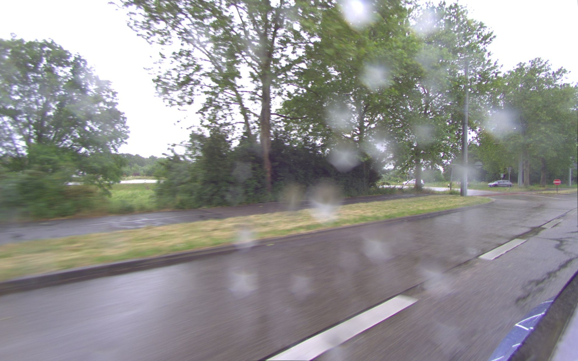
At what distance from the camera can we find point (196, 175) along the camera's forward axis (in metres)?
15.4

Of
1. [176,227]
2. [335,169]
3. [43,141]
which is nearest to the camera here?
[176,227]

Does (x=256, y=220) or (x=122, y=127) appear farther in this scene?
(x=122, y=127)

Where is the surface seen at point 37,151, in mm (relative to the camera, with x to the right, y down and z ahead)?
(-26224, -2643, 31699)

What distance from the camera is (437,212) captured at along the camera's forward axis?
1281cm

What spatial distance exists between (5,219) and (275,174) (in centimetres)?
1189

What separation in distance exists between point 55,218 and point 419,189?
105 ft

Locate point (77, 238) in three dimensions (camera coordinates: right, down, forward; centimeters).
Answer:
(-474, 134, 682)

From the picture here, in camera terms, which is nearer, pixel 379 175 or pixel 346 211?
pixel 346 211

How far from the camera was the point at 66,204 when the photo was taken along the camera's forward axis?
385 inches

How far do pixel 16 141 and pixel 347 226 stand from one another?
46095 mm

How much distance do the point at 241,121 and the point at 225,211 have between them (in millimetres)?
7160

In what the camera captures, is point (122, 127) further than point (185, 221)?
Yes

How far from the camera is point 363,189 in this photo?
24.8 metres

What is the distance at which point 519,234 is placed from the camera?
8032 millimetres

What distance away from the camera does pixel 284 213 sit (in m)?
11.4

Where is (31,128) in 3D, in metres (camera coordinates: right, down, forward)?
(-33.99, -6.35, 40.09)

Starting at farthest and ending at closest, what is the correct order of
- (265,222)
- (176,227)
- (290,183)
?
(290,183), (265,222), (176,227)

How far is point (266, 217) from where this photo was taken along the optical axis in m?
10.1

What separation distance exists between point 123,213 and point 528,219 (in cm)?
1482

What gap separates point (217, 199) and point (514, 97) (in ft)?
162

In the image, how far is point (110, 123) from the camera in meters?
39.8

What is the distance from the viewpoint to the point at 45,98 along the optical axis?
128 feet
